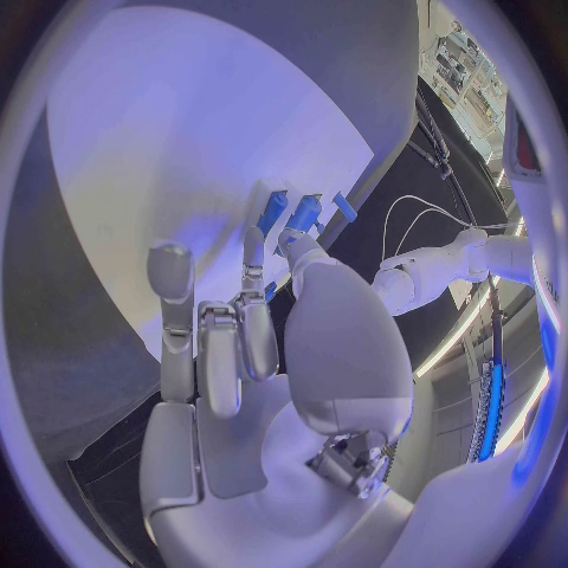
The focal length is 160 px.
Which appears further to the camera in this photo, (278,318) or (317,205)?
(278,318)

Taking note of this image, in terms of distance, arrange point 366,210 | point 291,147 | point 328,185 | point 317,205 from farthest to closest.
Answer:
1. point 366,210
2. point 328,185
3. point 317,205
4. point 291,147

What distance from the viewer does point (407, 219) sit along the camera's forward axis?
20.52 inches

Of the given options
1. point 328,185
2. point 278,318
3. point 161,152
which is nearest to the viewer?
point 161,152

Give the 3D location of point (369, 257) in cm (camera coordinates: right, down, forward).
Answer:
(43.2, -9.8, 67.9)

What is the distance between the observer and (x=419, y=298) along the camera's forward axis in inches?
10.43

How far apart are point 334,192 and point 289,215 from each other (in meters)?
0.129

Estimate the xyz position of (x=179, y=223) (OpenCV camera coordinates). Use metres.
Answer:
(-0.055, -0.027, 0.076)

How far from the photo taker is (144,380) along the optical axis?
191 millimetres

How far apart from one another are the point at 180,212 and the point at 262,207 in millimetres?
56

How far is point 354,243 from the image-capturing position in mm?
703

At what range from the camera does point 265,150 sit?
0.276 feet

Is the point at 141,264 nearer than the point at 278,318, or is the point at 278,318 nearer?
the point at 141,264

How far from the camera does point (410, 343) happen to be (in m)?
0.834

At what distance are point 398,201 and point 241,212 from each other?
2.333 feet

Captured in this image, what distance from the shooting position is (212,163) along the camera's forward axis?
0.218 ft

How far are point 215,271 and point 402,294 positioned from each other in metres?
0.343

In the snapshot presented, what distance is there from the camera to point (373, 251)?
2.159 feet

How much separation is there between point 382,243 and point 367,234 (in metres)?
0.077

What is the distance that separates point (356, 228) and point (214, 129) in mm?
751

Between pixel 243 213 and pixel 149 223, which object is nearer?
pixel 149 223

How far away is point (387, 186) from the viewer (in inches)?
20.82

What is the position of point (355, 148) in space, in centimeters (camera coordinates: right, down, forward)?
(9.9, -13.9, 16.3)
